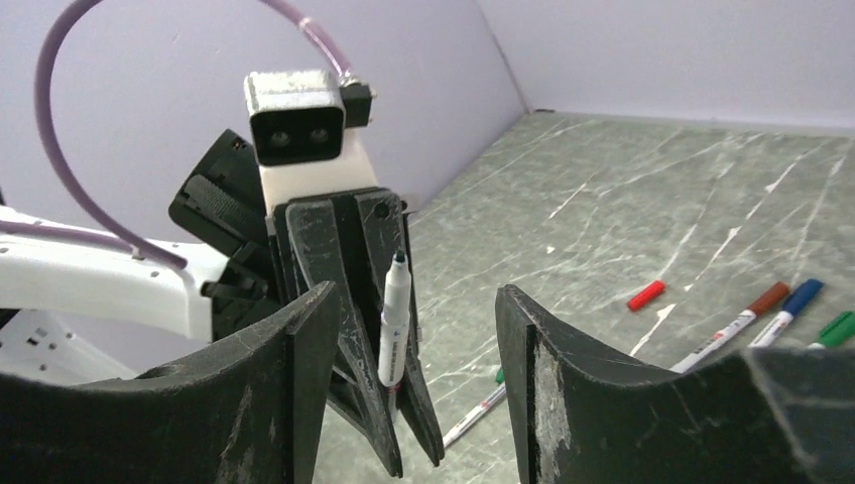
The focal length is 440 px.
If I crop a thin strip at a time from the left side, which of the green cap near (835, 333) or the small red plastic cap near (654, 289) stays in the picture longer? the green cap
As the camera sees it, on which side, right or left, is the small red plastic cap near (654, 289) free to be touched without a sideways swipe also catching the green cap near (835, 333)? left
